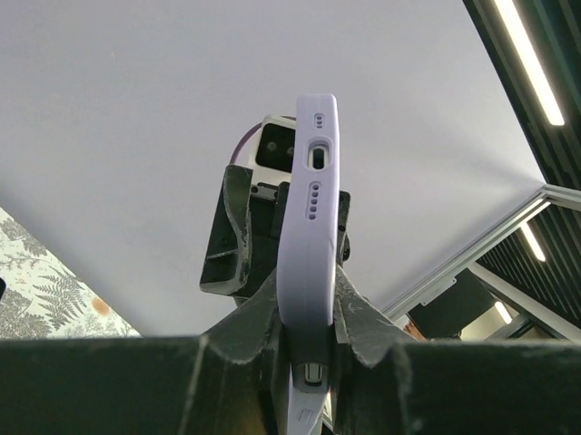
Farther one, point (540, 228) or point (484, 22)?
point (540, 228)
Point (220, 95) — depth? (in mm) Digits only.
760
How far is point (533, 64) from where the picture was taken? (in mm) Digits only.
2236
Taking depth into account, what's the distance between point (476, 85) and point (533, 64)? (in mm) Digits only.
1906
